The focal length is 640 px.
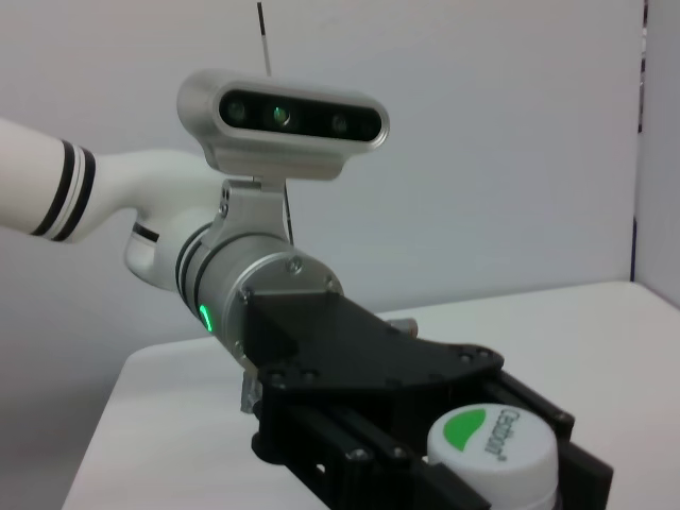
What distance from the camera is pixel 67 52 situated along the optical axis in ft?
2.077

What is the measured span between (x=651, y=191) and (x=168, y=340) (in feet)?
1.886

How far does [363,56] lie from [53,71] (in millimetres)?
309

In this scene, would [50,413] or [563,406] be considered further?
[50,413]

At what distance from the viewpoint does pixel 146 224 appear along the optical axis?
0.350 metres

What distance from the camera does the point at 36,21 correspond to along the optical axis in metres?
0.620

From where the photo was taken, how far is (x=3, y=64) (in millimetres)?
631

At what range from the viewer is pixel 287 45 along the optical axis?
26.05 inches

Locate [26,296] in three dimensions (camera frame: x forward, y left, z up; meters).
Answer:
(0.704, 0.348, -0.044)

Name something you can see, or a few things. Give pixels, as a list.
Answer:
- cap (490, 447)

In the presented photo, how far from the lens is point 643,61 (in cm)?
70.3

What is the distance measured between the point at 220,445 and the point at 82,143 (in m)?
0.341

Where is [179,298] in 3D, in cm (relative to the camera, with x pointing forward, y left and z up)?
(73.5, 19.2, -4.7)

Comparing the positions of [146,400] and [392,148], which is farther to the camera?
[392,148]

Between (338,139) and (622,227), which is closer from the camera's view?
(338,139)

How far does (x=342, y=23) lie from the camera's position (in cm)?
66.0

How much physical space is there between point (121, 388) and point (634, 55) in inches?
25.25

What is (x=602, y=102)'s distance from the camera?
0.716m
